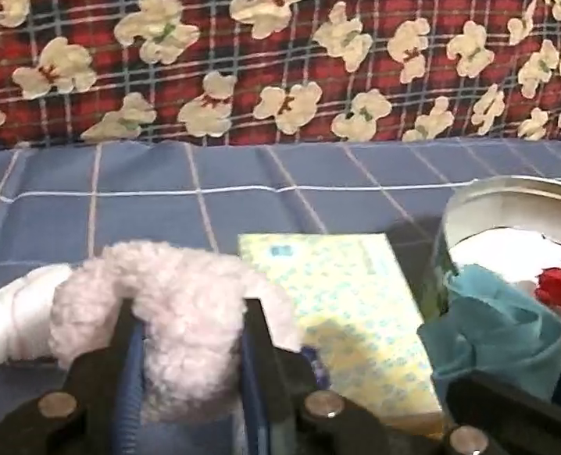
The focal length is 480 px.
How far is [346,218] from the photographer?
1.319 ft

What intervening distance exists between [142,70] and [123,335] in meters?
0.373

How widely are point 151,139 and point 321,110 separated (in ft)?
0.626

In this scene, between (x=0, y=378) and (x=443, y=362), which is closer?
(x=443, y=362)

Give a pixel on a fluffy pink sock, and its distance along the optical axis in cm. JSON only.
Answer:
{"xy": [173, 322], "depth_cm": 10.3}

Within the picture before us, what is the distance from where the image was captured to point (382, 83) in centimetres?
53.1

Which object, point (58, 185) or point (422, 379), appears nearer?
point (422, 379)

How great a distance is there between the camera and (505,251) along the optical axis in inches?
14.43

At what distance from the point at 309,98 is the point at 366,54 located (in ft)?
0.273

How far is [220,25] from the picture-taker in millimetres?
418

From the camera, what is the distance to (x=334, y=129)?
0.545m

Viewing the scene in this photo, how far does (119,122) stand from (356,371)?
35.6cm

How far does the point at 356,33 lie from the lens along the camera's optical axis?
1.588ft

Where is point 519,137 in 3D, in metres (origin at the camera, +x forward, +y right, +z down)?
(0.650, 0.366, -0.126)

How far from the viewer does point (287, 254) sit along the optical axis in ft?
0.844

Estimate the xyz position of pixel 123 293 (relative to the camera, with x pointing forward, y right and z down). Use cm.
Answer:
(11.3, -3.9, 1.7)

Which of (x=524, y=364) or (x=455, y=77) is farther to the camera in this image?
(x=455, y=77)

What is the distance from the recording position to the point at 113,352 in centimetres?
9.4
